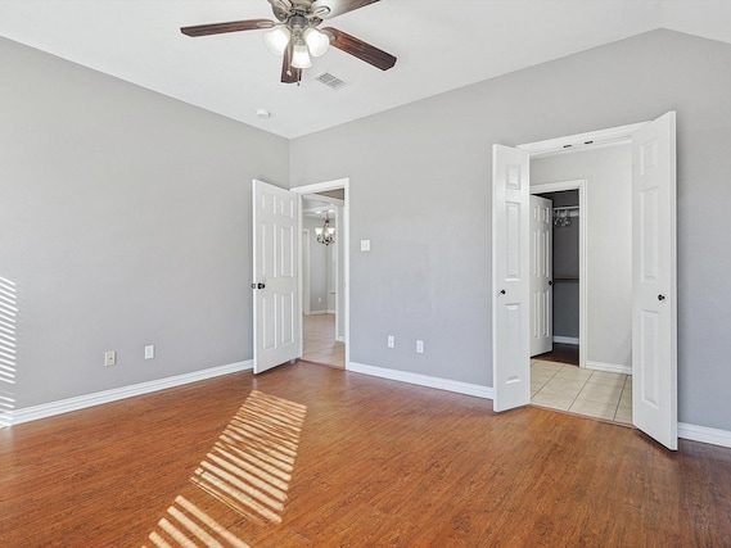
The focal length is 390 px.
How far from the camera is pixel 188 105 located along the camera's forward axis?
4.01 metres

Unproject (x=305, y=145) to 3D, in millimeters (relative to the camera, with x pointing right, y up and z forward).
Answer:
(-753, 1605, 4896)

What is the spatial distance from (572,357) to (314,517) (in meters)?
4.33

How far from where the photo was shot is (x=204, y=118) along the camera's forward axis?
13.6 feet

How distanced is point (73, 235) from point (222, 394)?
184cm

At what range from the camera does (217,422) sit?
2984 mm

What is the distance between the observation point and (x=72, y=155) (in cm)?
324

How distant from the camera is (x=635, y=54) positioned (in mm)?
2794

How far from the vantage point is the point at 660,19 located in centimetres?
259

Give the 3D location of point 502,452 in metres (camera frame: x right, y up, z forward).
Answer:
(0.87, -1.13, 2.47)

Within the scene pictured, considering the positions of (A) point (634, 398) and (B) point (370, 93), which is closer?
(A) point (634, 398)

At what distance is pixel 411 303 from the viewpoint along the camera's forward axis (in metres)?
3.99

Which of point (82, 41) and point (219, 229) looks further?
point (219, 229)

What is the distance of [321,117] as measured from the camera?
14.2 feet

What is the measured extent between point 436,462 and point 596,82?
9.78 ft

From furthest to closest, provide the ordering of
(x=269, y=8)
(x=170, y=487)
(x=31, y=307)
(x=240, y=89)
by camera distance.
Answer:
(x=240, y=89) → (x=31, y=307) → (x=269, y=8) → (x=170, y=487)

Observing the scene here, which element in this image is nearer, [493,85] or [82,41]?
[82,41]

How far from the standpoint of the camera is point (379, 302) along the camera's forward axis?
424 centimetres

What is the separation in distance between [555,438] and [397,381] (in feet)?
5.51

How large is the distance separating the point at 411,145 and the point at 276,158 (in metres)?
1.85

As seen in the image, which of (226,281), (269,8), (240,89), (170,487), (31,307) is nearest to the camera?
(170,487)

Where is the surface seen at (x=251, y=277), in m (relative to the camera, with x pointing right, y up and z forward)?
(-1.35, -0.05, 4.63)

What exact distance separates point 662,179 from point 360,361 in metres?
3.16
